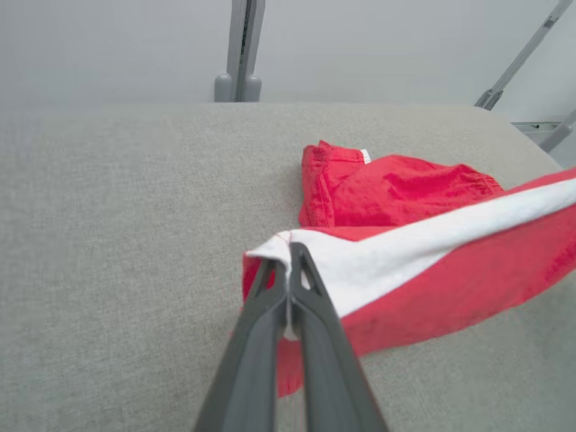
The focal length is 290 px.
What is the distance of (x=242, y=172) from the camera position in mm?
305

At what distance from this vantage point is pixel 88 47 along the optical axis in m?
0.544

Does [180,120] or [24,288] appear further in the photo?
[180,120]

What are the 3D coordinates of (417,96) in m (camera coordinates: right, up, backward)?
(0.438, 0.404, -0.997)

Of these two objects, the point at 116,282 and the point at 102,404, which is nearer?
the point at 102,404

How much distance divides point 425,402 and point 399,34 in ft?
2.831

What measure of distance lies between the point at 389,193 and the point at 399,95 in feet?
2.640

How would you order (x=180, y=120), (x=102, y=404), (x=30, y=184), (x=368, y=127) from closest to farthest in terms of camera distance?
(x=102, y=404) → (x=30, y=184) → (x=180, y=120) → (x=368, y=127)

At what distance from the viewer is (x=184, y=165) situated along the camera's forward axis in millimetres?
296

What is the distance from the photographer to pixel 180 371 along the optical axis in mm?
182

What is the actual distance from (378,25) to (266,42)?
295 millimetres

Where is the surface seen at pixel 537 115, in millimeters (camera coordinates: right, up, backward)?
(1215, 492, -1381)

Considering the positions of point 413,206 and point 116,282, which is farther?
point 413,206

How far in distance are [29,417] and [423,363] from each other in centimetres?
26.5

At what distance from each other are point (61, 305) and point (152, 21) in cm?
56.6

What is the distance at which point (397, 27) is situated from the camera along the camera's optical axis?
75.9 centimetres

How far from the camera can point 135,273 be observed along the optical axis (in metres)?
0.213

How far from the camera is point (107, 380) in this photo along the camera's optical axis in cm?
17.1

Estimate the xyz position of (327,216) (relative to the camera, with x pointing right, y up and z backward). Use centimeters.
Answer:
(3.3, 0.0, -24.8)

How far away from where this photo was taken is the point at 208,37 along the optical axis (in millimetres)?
615

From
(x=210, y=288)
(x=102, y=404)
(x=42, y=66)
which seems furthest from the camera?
(x=42, y=66)

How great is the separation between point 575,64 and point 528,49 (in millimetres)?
406

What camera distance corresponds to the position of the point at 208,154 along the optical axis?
0.314 meters
